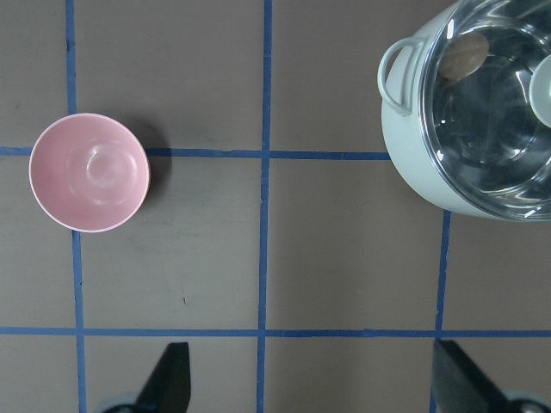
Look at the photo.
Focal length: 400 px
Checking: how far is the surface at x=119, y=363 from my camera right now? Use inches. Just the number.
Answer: 21.0
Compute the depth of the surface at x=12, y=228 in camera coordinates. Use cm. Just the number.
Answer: 50.9
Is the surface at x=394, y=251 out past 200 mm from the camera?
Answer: Yes
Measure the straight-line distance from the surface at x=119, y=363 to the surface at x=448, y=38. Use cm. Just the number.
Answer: 55.2
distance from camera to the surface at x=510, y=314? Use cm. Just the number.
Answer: 53.9
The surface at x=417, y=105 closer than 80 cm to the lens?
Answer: Yes
